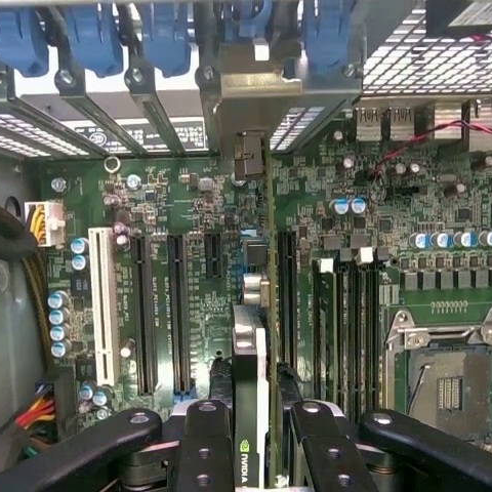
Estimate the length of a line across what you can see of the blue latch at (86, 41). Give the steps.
Actual span ≈ 1.2 cm
Edge pixels: (70, 45), (118, 34)
Apparent span = √((118 − 70)² + (45 − 34)²) = 49 px
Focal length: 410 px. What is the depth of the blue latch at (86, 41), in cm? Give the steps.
Distance = focal length × actual span / apparent span = 410 × 1.2 / 49 = 10.0 cm
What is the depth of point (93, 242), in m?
0.215
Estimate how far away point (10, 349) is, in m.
0.201
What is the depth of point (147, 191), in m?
0.225
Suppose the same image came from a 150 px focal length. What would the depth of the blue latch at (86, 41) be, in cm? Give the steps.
Distance = focal length × actual span / apparent span = 150 × 1.2 / 49 = 3.7 cm
